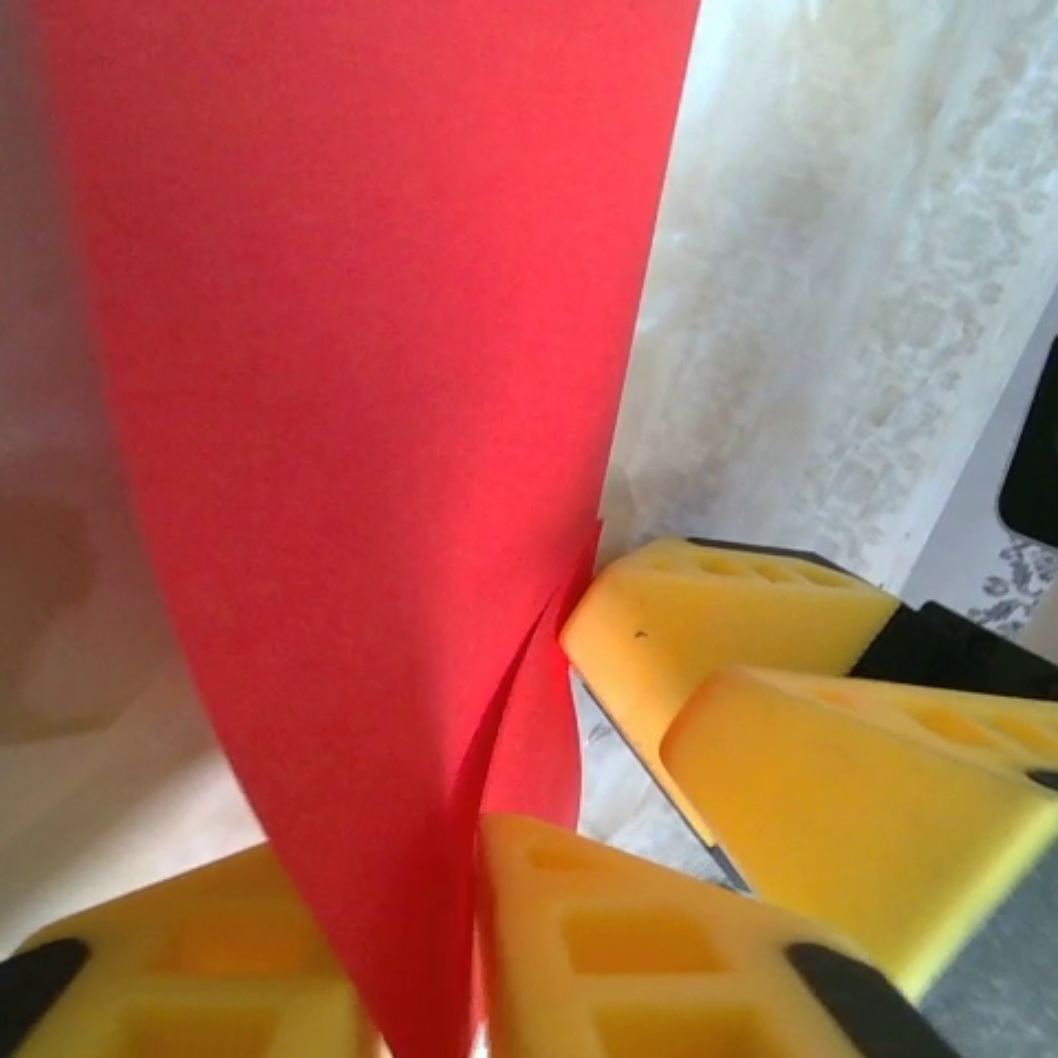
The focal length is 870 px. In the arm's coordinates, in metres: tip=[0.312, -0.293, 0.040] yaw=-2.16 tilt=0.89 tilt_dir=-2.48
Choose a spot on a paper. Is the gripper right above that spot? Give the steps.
Paper: at (382, 375)
Where the gripper would land: (438, 853)
Offset right in the image ≈ 0.013 m, after correcting for the viewing angle (in raw pixels, the point is left of the landing spot)
Offset up in the image ≈ 0.046 m
Image right, in the arm's axes = (cos(yaw), sin(yaw)) = (cos(-2.16), sin(-2.16)) = (-0.556, -0.831)
Image up, in the arm's axes = (-sin(yaw), cos(yaw)) = (0.831, -0.556)
Move = offset right × image right + offset up × image up = 0.013 × (-0.556, -0.831) + 0.046 × (0.831, -0.556) = (0.031, -0.036) m
New position = tip + move = (0.312, -0.293) + (0.031, -0.036) = (0.343, -0.329) m
Length of the move = √(0.031² + (-0.036)²) = 0.048 m
Lined up (within 0.02 m)? 0.048 ≥ 0.02, so no
